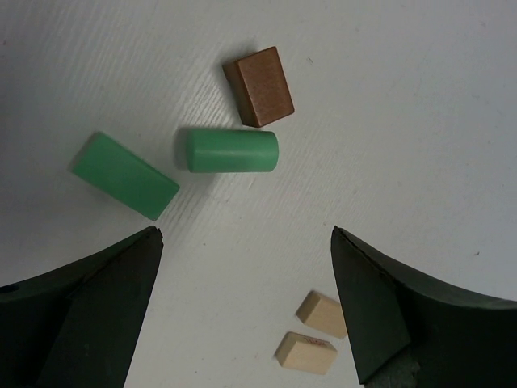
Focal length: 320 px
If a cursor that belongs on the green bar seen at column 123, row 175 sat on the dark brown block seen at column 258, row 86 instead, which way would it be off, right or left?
right
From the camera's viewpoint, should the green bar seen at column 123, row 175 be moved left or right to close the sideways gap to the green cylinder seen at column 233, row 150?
right
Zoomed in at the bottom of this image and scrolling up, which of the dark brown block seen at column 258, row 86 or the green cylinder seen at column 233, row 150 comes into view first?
the green cylinder
